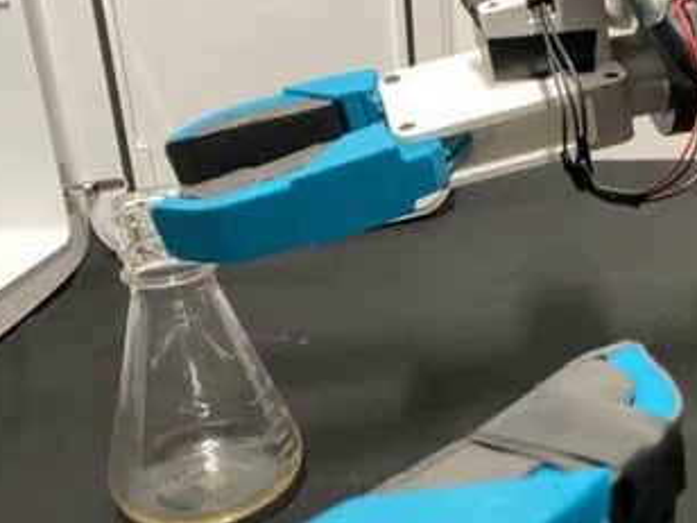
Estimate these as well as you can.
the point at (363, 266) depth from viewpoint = 687 millimeters
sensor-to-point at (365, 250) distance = 720 millimeters
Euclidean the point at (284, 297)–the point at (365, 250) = 97 millimeters
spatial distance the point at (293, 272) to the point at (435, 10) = 225 millimeters
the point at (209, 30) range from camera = 704 millimeters
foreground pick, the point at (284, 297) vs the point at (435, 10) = the point at (284, 297)
